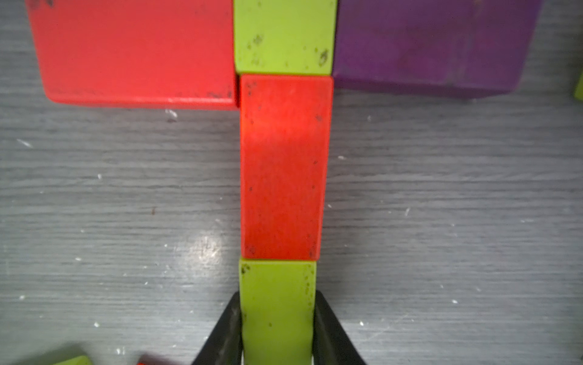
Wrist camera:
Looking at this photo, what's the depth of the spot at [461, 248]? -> 3.5 inches
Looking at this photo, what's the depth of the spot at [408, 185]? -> 3.3 inches
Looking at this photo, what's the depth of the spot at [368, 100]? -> 3.0 inches
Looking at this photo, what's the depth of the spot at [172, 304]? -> 3.8 inches
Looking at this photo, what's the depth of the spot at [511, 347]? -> 3.9 inches
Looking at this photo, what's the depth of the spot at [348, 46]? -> 2.4 inches
